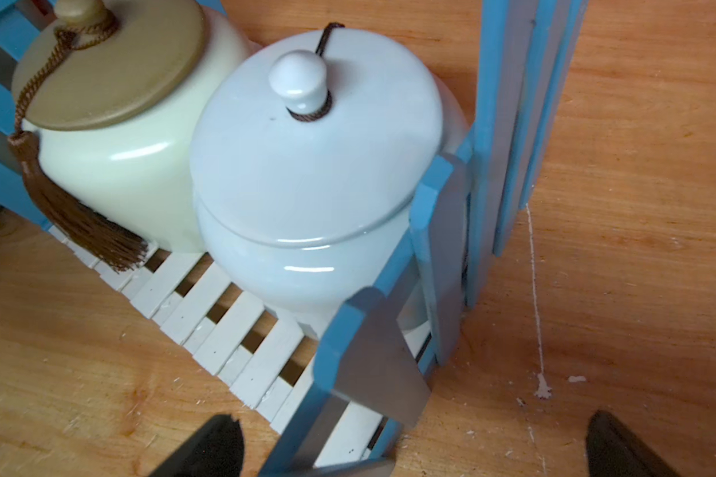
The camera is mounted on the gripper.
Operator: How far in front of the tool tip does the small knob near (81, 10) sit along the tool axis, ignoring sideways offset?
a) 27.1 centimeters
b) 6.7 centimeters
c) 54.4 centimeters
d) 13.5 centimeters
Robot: d
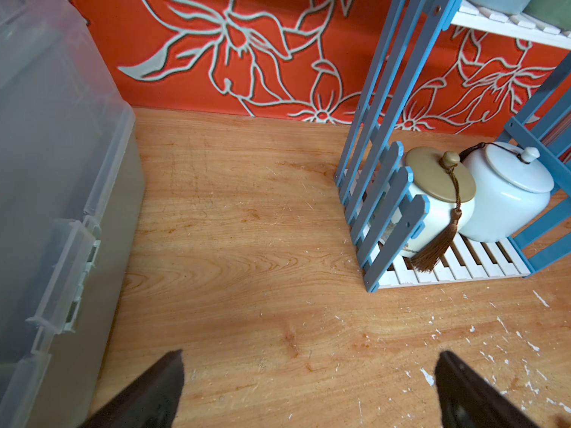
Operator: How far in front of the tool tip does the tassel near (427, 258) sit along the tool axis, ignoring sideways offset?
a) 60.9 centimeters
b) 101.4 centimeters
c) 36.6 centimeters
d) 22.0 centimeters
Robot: d
